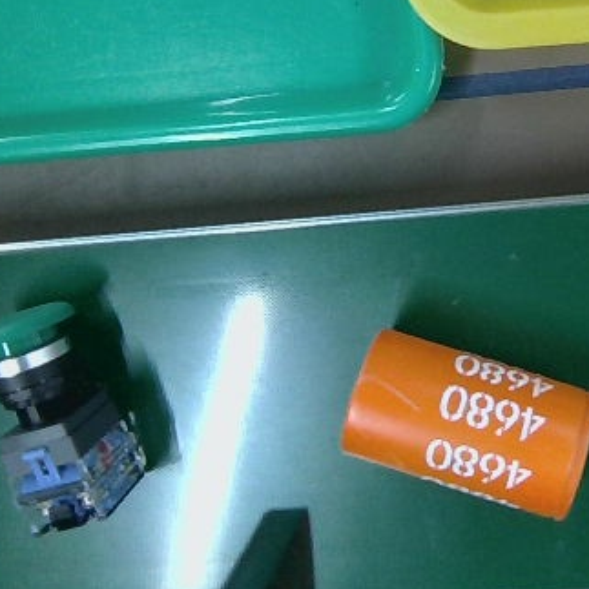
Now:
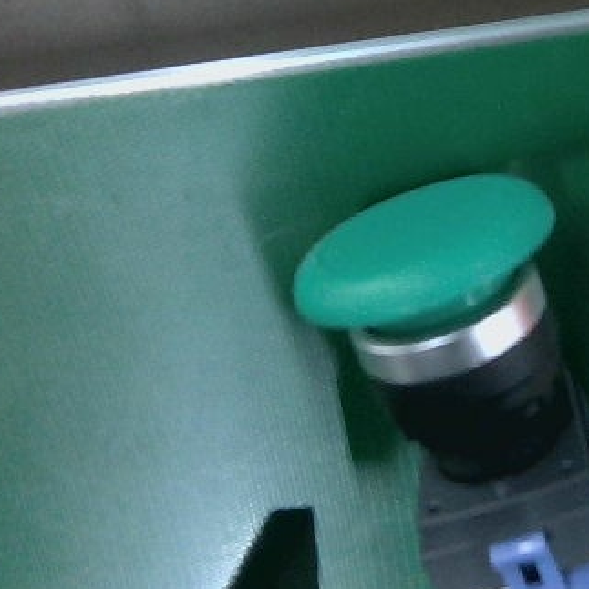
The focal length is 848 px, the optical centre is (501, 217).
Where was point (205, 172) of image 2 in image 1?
[116, 278]
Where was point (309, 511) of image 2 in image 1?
on the gripper
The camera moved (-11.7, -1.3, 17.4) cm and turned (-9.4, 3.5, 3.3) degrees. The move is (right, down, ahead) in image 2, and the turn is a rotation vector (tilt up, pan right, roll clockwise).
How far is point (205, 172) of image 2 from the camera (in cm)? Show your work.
Match in image 1: (116, 278)
Lens distortion: small
Without the rotation = (116, 278) rotated by (9.4, -3.5, -3.3) degrees = (52, 163)
Parallax in x = 52 - 205 = -153 px
Pixels from centre = 52 - 501 = -449 px
Depth = (focal length × move right - pixels from centre × move ahead) / parallax = (848 × (-11.7) - (-449) × 17.4) / (-153) = (-9921.6 - (-7812.6)) / (-153) = -2109 / (-153) = 13.8 cm
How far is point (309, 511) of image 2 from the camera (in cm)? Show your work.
Match in image 1: it moves with the camera, so can't triangulate
Depth by eye ≈ 14.2 cm
